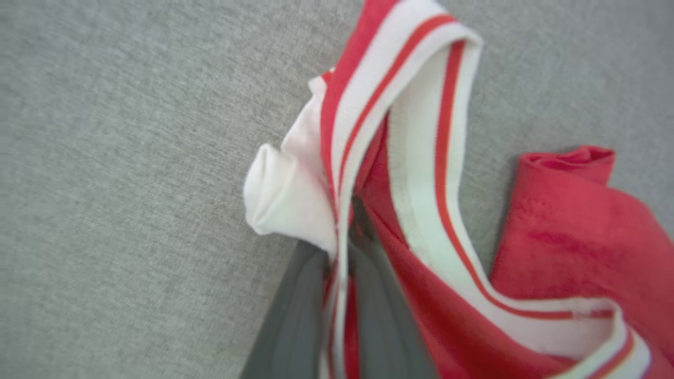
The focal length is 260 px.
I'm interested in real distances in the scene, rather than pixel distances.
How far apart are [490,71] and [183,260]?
14.1cm

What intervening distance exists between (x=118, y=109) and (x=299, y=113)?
6.1 cm

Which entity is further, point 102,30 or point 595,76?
point 595,76

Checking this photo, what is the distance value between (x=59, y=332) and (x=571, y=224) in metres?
0.214

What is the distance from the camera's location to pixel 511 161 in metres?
0.109

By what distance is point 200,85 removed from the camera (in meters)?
0.087

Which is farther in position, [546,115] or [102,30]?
[546,115]

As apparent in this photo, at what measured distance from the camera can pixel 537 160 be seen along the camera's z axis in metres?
0.105

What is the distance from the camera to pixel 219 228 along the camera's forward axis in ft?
0.314

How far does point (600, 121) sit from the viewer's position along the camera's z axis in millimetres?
114

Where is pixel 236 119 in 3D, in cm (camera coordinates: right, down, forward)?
(-3.5, -2.3, 9.0)

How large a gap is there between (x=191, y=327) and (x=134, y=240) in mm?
42

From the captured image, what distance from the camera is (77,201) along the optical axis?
3.46 inches

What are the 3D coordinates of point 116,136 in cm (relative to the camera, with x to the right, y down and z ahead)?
(-7.5, -1.7, 8.6)

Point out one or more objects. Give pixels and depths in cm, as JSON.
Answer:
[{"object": "garment", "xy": [558, 221], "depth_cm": 10.2}]

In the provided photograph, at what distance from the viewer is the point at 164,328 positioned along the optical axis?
10.1cm

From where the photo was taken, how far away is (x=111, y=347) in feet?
0.331
